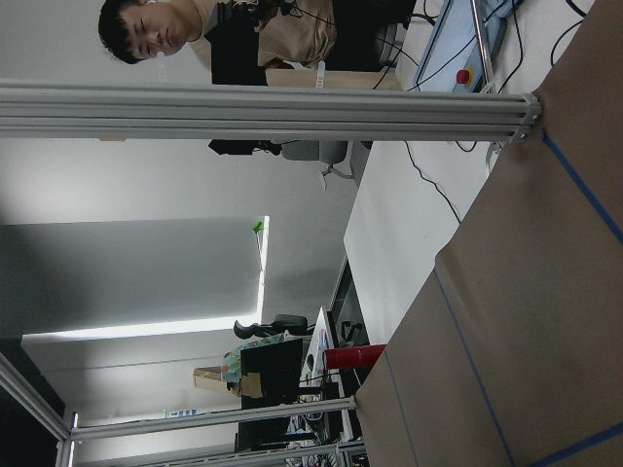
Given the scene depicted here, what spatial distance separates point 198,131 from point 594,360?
0.56 metres

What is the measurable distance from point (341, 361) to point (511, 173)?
3.004 feet

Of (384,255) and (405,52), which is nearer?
(405,52)

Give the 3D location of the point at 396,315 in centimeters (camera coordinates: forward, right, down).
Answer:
(141.5, 26.4, 26.3)

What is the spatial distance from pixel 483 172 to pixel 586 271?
421 millimetres

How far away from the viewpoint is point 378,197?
60.34 inches

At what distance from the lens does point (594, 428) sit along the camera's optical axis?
1.812ft

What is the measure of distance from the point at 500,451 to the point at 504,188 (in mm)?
436

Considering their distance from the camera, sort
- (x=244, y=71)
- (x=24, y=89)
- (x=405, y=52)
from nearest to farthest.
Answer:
(x=24, y=89), (x=244, y=71), (x=405, y=52)

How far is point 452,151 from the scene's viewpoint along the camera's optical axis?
1056 mm

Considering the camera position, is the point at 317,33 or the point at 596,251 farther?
the point at 317,33

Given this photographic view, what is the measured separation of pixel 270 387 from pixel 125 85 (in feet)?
6.82

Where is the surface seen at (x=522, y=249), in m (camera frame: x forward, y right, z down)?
(0.671, 0.312, 0.026)

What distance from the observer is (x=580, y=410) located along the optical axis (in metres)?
0.57

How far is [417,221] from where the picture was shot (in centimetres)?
125.1

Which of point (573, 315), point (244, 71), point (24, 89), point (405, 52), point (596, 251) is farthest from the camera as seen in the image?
point (405, 52)

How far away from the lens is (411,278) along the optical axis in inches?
51.28

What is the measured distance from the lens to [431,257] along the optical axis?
117.8 centimetres

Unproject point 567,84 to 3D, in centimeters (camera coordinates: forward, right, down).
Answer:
(57.1, 32.4, -18.8)

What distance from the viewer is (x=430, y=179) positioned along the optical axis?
1.16 metres

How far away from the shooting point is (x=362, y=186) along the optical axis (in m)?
1.68

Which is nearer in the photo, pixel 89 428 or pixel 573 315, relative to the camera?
pixel 573 315

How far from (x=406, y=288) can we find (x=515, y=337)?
64.9cm
